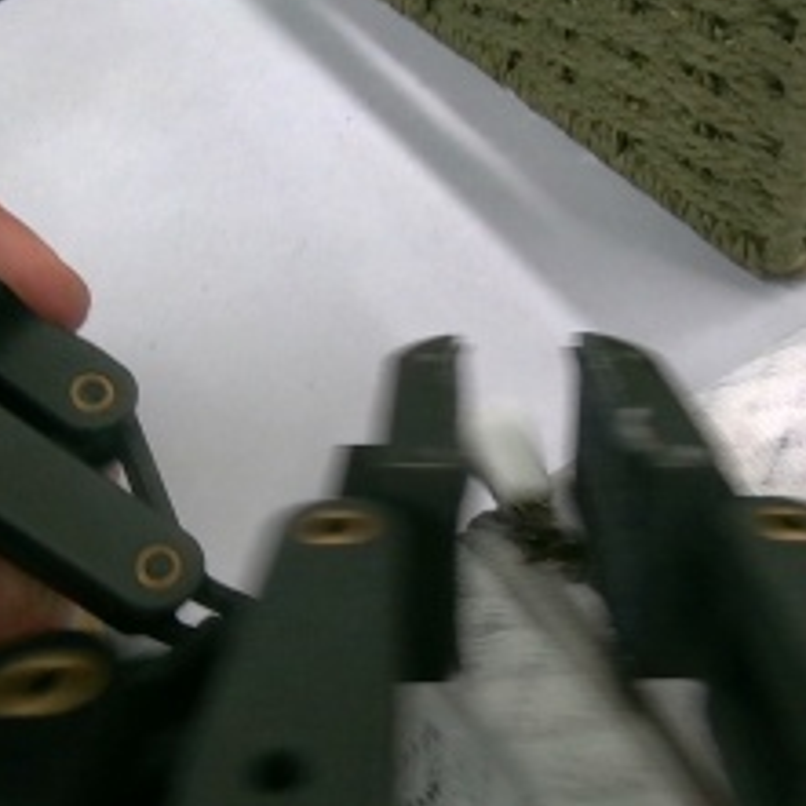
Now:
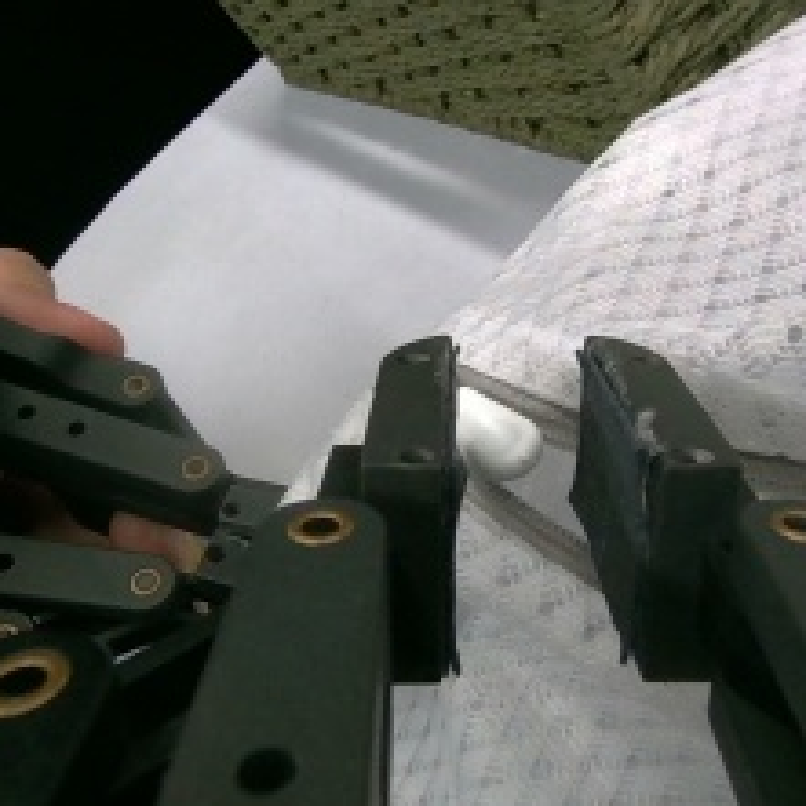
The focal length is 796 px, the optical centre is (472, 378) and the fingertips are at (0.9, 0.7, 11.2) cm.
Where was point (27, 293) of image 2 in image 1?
out of view
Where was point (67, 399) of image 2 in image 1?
out of view
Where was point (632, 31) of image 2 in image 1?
out of view
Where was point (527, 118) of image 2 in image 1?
[620, 131]
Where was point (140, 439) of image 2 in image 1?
[80, 492]
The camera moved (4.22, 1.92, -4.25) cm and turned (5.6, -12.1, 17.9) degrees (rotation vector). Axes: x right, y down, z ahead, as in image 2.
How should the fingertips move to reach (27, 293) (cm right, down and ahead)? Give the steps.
Match in image 1: out of view, so can't triangulate
Depth by eye ≈ 16.1 cm
Right of the camera = (x − centre x) × depth / focal length = (27 − 472) × 16.1 / 796 = -9.0 cm
Down from the camera = (y − centre y) × depth / focal length = (293 − 378) × 16.1 / 796 = -1.7 cm
From the fingertips = (right, down, depth) − fingertips = (-9.0, -1.7, 16.1) − (0.9, 0.7, 11.2) = (-9.9, -2.4, 4.9) cm
Would closing now pinch that exact spot? no
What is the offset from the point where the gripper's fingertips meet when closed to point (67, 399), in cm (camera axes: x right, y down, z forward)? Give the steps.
Match in image 1: out of view, so can't triangulate
Depth by eye ≈ 14.6 cm
Right of the camera = (x − centre x) × depth / focal length = (67 − 472) × 14.6 / 796 = -7.4 cm
Down from the camera = (y − centre y) × depth / focal length = (399 − 378) × 14.6 / 796 = 0.4 cm
From the fingertips = (right, down, depth) − fingertips = (-7.4, 0.4, 14.6) − (0.9, 0.7, 11.2) = (-8.3, -0.3, 3.4) cm
Would closing now pinch that exact spot? no
